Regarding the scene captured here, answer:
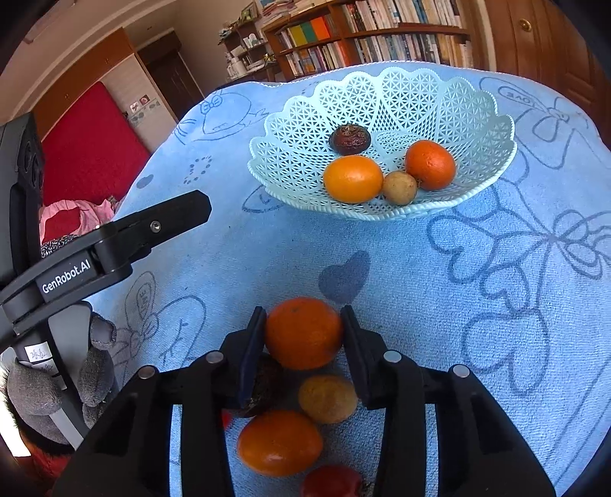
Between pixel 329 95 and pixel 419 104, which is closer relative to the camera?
pixel 419 104

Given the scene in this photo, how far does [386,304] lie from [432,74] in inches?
9.04

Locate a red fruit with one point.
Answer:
(331, 482)

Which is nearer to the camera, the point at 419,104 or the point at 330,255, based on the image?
the point at 330,255

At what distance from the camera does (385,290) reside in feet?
0.43

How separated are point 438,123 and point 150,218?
0.807ft

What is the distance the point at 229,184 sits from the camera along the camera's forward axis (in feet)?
0.88

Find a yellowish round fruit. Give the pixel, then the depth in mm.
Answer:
[327,398], 89 mm

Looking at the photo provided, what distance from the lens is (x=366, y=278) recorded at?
0.460ft

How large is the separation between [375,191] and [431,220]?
0.04m

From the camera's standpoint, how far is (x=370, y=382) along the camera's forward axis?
6.6cm

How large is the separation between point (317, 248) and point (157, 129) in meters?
3.66

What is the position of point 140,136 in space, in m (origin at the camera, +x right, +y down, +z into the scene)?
(-2.311, -1.642, 2.438)

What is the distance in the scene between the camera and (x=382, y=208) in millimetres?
160

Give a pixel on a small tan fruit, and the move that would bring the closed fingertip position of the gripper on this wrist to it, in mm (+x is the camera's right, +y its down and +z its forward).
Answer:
(399,187), offset (64, -80, 16)

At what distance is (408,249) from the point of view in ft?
0.46

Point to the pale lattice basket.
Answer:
(497, 126)

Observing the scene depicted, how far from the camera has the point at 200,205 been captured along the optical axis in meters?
0.12

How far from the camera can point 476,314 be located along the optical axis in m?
0.10

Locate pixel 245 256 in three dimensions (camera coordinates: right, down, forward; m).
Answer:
(-0.047, 0.003, 0.188)

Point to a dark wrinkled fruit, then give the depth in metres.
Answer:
(264,390), 0.095 metres

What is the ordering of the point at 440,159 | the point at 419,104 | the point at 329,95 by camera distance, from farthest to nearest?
the point at 329,95 > the point at 419,104 > the point at 440,159
